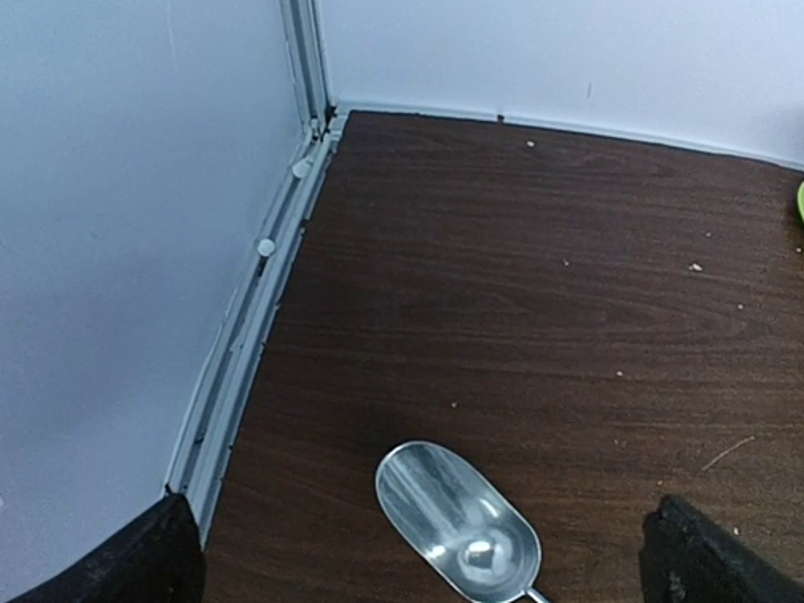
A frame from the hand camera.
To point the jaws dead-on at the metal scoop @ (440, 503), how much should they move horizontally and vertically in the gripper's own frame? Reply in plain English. Go 11 mm right and 159 mm down.
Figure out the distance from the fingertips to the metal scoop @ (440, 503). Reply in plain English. Looks like 210 mm.
